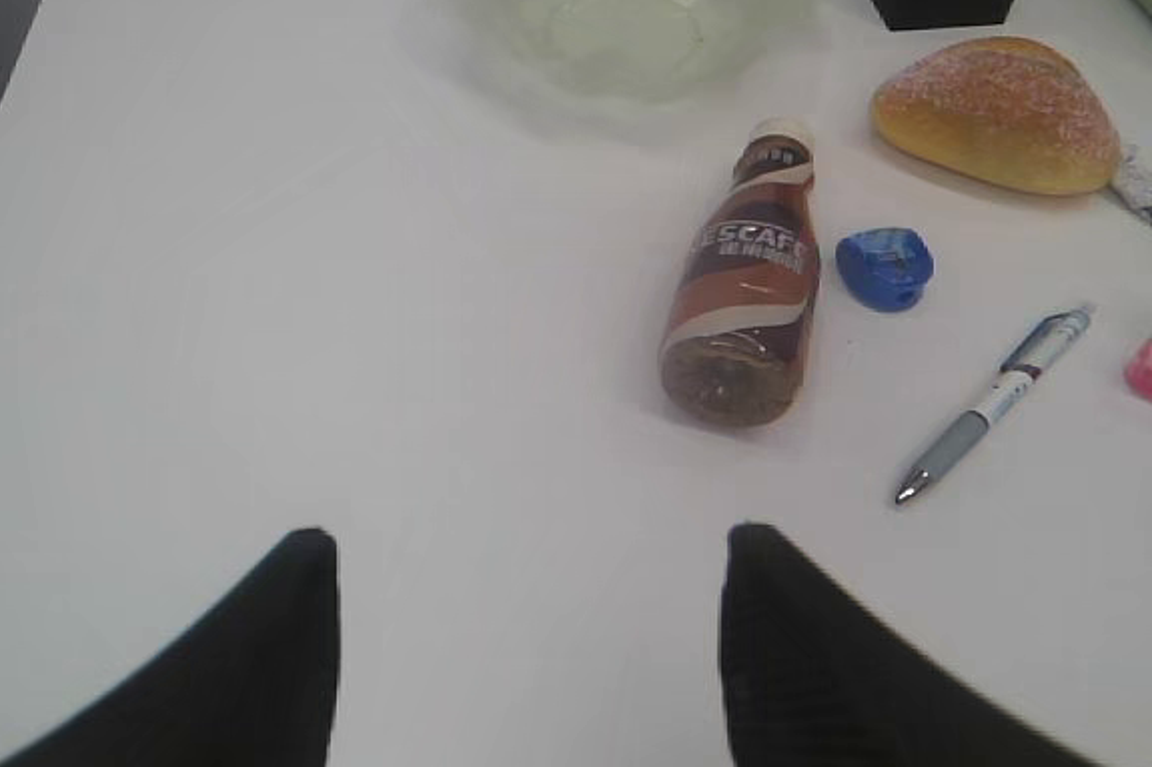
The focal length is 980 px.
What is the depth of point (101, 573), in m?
0.382
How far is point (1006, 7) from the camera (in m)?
0.585
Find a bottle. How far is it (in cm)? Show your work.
Position in the image: (742, 281)
Edge pixels: (687, 261), (818, 293)
Size in the image = √((818 − 687)² + (293 − 261)²) = 135 px
Actual size ≈ 5.4 cm
Distance from the camera = focal length × actual size ÷ size in the image = 980 × 5.4 ÷ 135 = 39.2 cm
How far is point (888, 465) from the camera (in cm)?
40.6
